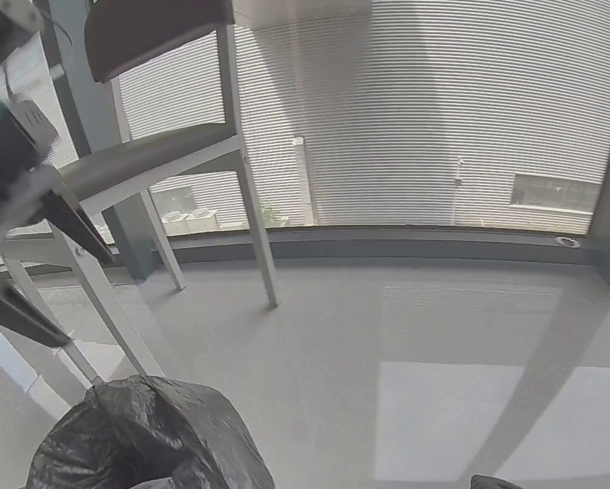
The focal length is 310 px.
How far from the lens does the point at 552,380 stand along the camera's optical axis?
450mm

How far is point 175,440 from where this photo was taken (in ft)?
0.746

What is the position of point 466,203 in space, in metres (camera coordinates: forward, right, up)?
(0.854, 0.460, 0.134)

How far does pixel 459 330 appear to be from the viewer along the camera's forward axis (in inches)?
23.90

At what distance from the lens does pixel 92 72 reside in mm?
614

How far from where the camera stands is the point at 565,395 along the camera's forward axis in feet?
1.369

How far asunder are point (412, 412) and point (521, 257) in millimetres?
591

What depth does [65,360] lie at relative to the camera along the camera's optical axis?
27.81 inches

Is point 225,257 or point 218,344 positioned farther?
point 225,257

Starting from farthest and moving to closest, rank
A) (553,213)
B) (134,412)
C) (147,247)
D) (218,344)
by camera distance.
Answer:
(147,247) > (553,213) > (218,344) > (134,412)

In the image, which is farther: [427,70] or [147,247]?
[147,247]

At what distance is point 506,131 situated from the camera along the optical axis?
29.39 inches

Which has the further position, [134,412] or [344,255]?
[344,255]

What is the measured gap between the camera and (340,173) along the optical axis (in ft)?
2.972

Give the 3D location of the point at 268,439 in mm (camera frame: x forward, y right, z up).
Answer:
(455, -65, -321)

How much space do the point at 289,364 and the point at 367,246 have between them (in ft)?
1.366

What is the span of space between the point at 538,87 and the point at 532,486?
892 millimetres

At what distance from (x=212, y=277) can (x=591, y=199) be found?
1174mm

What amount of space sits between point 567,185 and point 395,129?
0.527 m

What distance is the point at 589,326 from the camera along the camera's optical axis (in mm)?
545

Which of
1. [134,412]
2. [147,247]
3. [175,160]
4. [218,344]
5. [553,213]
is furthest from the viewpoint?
[147,247]

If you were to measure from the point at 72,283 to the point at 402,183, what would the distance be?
4.091 ft

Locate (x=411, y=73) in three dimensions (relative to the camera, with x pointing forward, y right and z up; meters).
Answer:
(0.751, 0.257, 0.441)
